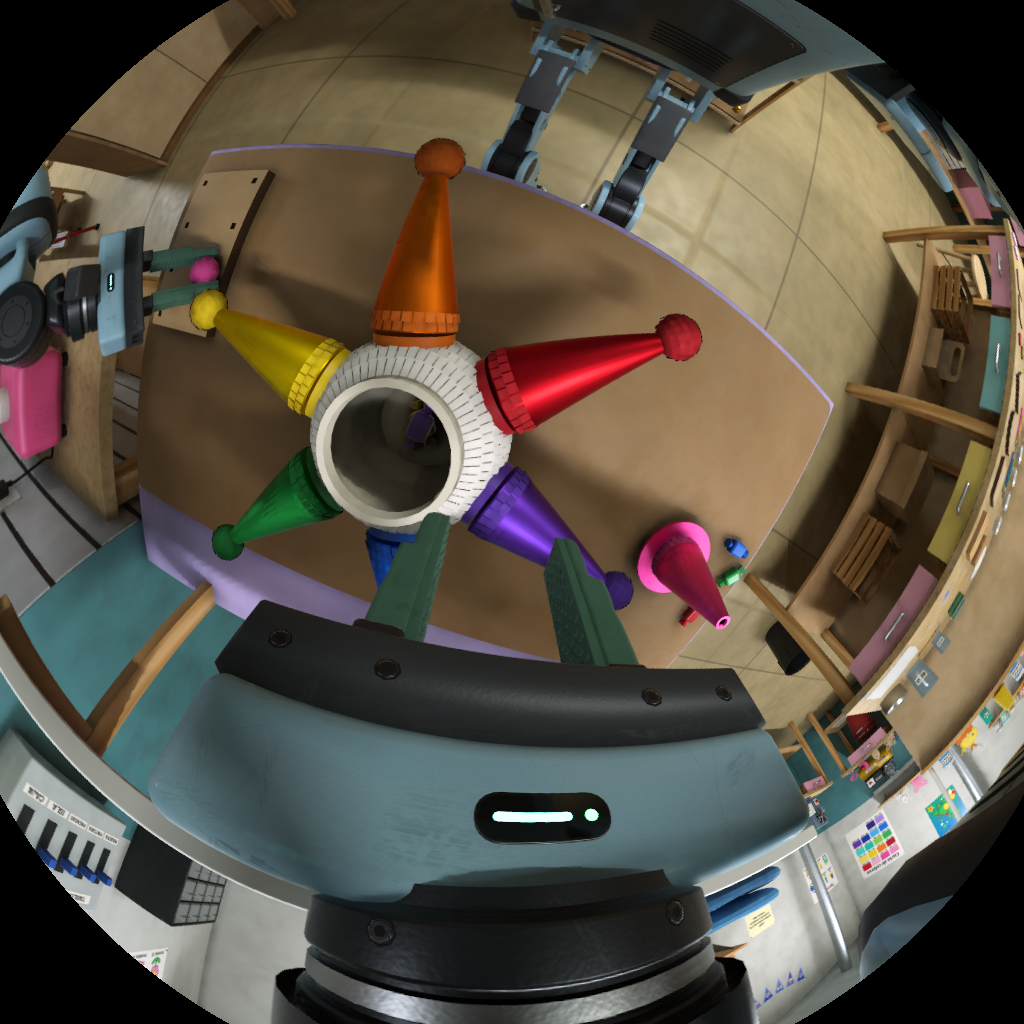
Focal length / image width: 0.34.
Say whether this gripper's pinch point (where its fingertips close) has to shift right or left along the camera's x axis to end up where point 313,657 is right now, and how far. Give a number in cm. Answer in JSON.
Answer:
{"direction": "left", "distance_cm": 2.8}

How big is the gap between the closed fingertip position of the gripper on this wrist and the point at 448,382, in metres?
0.10

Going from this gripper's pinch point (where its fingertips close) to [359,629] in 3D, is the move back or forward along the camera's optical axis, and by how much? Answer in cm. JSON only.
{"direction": "back", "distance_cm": 9.2}

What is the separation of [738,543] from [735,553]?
13mm

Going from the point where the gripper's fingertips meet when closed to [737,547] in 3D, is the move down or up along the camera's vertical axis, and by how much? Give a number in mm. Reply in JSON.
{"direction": "down", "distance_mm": 28}

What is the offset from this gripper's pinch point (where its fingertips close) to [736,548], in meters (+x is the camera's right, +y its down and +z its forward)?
(0.275, 0.029, 0.211)

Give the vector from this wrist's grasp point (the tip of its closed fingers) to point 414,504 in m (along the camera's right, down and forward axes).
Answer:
(-0.078, -0.021, 0.143)

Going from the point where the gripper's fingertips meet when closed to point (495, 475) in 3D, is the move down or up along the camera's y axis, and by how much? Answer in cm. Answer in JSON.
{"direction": "up", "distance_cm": 3.9}

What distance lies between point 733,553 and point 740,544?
14 mm

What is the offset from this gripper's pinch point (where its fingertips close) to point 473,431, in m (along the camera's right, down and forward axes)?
(-0.017, -0.062, 0.051)

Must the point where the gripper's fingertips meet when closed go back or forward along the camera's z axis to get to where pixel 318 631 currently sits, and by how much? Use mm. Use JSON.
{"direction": "back", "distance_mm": 96}

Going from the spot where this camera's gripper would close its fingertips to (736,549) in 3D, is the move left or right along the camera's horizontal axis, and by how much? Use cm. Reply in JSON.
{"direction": "right", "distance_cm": 27.6}

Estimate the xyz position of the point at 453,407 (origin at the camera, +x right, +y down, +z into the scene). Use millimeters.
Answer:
(-33, -59, 193)

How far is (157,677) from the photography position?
1.354 feet

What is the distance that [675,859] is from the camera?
0.03 metres

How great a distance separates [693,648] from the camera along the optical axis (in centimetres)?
158.9

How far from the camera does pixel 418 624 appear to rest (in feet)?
0.27

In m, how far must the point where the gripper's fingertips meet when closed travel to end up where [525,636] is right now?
0.30

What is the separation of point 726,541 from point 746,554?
0.126 feet

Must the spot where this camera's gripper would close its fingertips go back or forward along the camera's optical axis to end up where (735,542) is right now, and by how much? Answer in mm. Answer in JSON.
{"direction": "forward", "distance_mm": 212}
